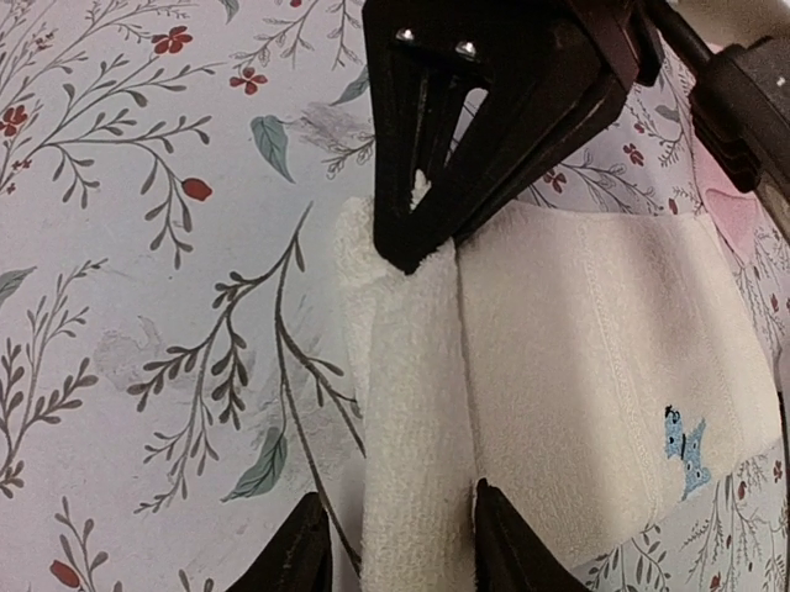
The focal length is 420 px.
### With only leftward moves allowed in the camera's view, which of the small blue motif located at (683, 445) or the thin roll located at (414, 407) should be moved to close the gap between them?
the small blue motif

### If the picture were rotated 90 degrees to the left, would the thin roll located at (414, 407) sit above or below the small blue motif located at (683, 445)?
below

